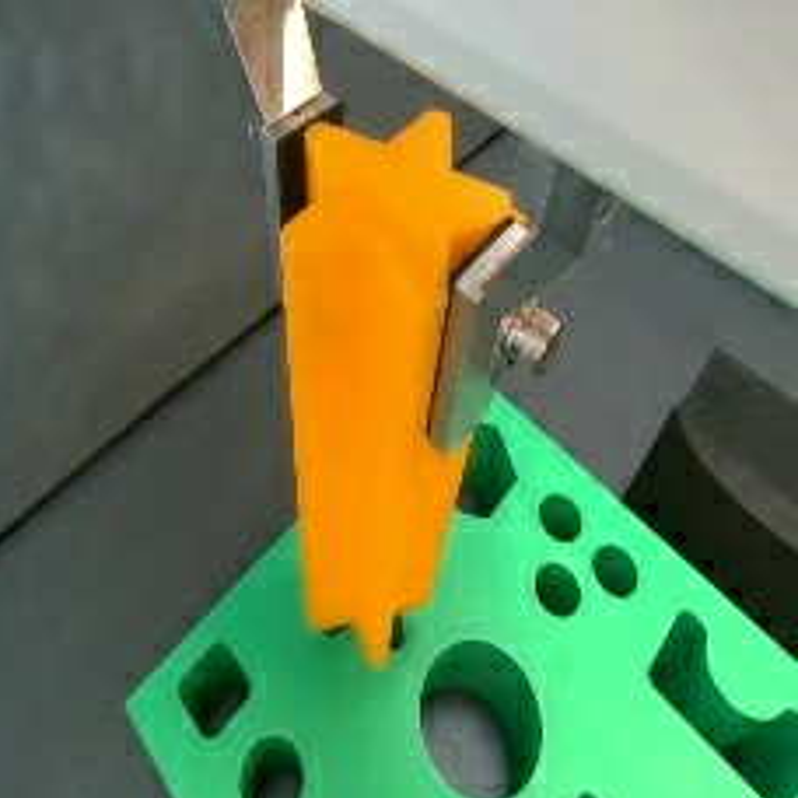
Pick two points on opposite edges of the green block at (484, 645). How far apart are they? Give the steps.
Actual size ≈ 27.5 cm
Edges: (180, 645), (775, 645)
Size in the image = 775 − 180 = 595 px
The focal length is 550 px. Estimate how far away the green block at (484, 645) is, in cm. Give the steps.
Distance = focal length × actual size ÷ size in the image = 550 × 27.5 ÷ 595 = 25.4 cm
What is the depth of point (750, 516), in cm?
27.5
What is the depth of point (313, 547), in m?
0.187
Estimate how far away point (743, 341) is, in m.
0.409
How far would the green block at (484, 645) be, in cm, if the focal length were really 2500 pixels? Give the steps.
Distance = focal length × actual size ÷ size in the image = 2500 × 27.5 ÷ 595 = 115.5 cm
